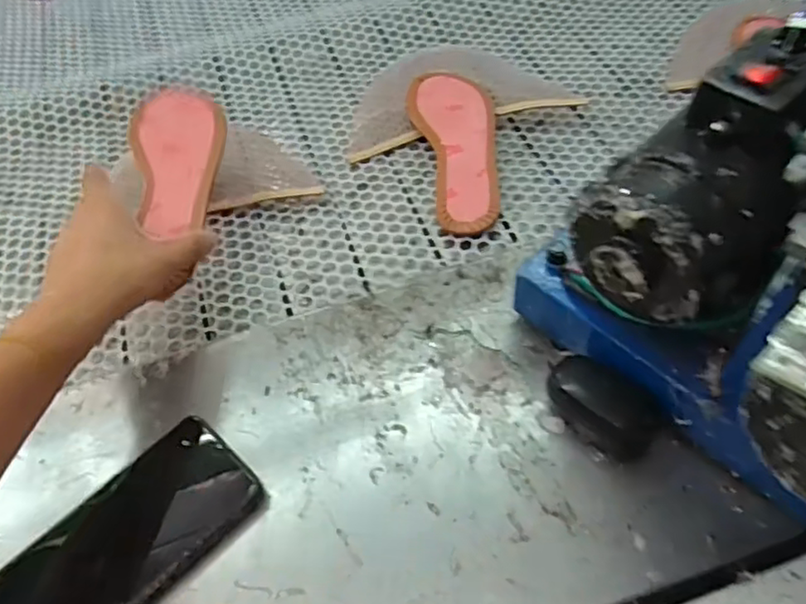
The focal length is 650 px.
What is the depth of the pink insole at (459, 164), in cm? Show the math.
Endpoints: (439, 73), (485, 231)
Actual span ≈ 15.2 cm
Apparent span = √((485 − 439)² + (231 − 73)²) = 165 px
Depth = focal length × actual span / apparent span = 650 × 15.2 / 165 = 59.9 cm
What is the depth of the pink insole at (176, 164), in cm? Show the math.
Endpoints: (173, 88), (173, 238)
Actual span ≈ 12.2 cm
Apparent span = 238 − 88 = 150 px
Depth = focal length × actual span / apparent span = 650 × 12.2 / 150 = 52.9 cm
